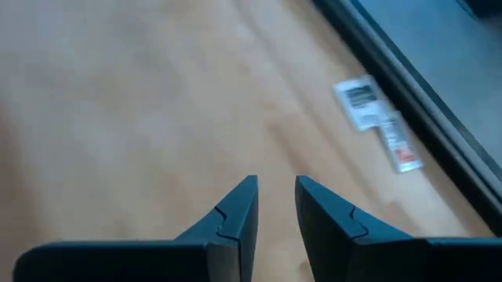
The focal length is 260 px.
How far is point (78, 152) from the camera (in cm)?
19.1
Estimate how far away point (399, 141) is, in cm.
26.0
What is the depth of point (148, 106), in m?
0.22
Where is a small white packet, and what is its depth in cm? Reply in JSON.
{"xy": [358, 92], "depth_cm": 27.2}
